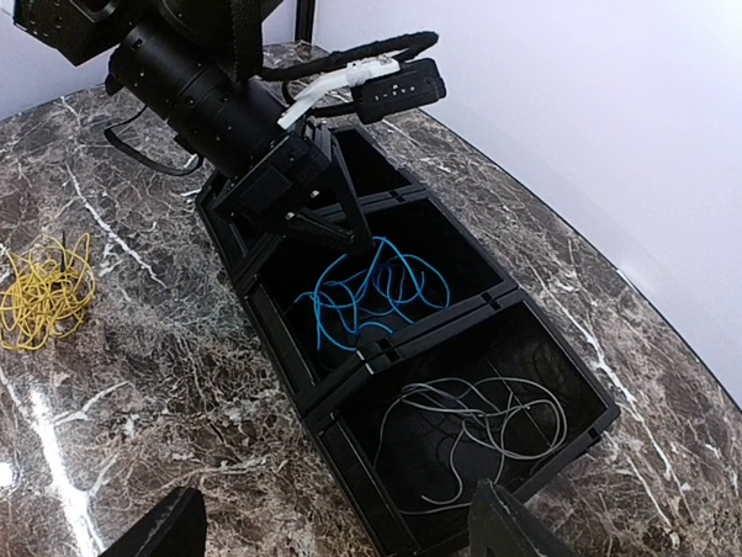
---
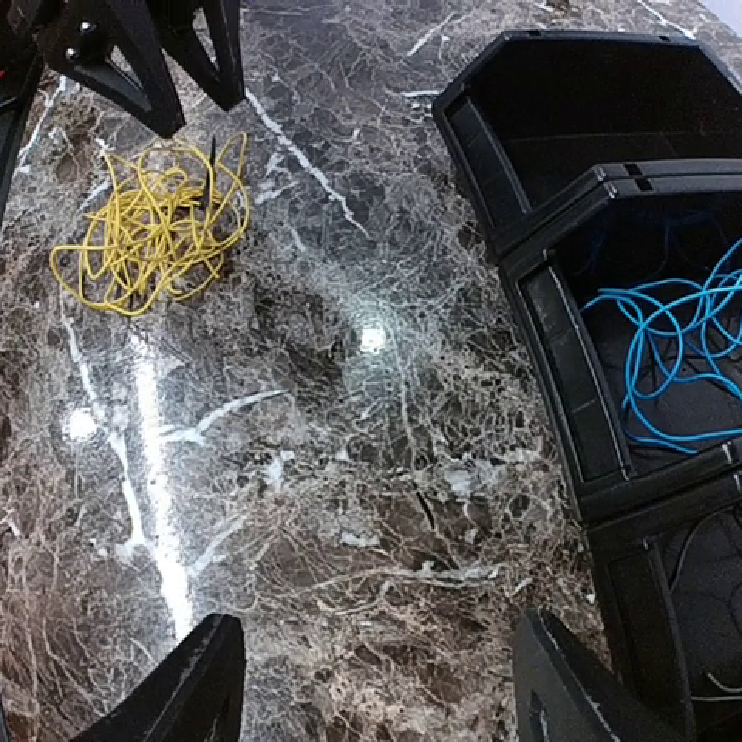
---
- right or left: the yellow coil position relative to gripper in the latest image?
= left
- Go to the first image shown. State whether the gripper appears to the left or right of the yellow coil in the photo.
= right
